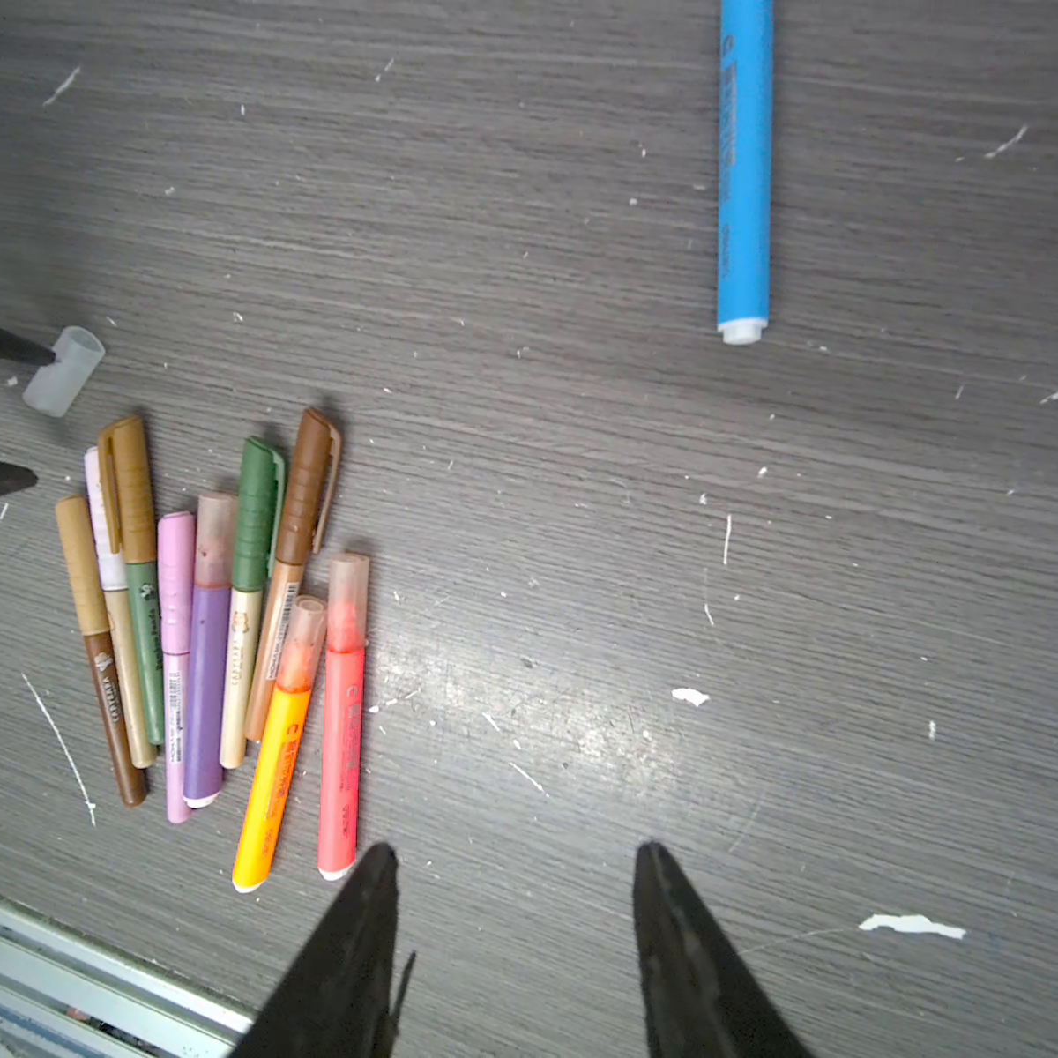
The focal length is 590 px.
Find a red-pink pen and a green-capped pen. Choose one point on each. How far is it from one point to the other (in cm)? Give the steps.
Red-pink pen: at (348, 575), depth ≈ 23.6 cm
Green-capped pen: at (260, 460), depth ≈ 23.8 cm
Difference across the image ≈ 5.6 cm
Depth difference = 23.8 - 23.6 = 0.2 cm
Total distance = √(difference across the image² + depth difference²) = √(5.6² + 0.2²) = 5.6 cm
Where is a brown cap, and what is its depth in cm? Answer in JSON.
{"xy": [72, 509], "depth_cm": 26.3}
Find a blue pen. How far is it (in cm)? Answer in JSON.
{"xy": [742, 262], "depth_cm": 18.6}
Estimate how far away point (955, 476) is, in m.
0.192
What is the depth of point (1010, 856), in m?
0.204
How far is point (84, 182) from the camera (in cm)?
25.3
